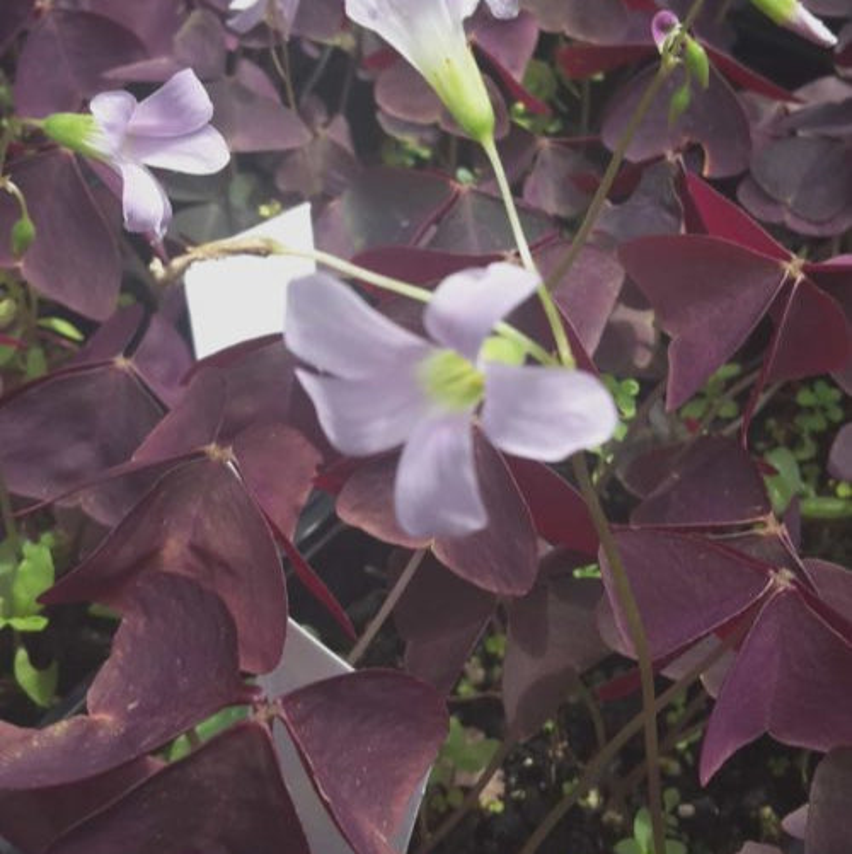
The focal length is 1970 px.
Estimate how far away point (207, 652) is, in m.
0.215
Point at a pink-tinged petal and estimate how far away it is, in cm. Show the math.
Position in the image: (345, 331)
Edge pixels: (287, 302), (413, 363)
Apparent span = sqrt((413 - 287)^2 + (363 - 302)^2) = 140 px
Actual span ≈ 1.2 cm
Depth = focal length * actual span / apparent span = 1970 * 1.2 / 140 = 16.9 cm
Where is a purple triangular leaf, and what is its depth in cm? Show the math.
Position in the image: (198, 551)
Edge pixels: (115, 529), (283, 583)
Apparent span = sqrt((283 - 115)^2 + (583 - 529)^2) = 176 px
Actual span ≈ 2.1 cm
Depth = focal length * actual span / apparent span = 1970 * 2.1 / 176 = 23.5 cm
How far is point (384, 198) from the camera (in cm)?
30.3
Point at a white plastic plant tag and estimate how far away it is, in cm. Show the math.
Position in the image: (247, 287)
Edge pixels: (195, 346), (309, 205)
Apparent span = sqrt((309 - 195)^2 + (346 - 205)^2) = 181 px
Actual span ≈ 2.6 cm
Depth = focal length * actual span / apparent span = 1970 * 2.6 / 181 = 28.3 cm
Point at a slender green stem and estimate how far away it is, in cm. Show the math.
Position in the image: (636, 643)
Edge pixels: (581, 452), (663, 851)
Apparent span = sqrt((663 - 581)^2 + (851 - 452)^2) = 407 px
Actual span ≈ 4.3 cm
Depth = focal length * actual span / apparent span = 1970 * 4.3 / 407 = 20.8 cm
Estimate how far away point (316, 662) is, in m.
0.234
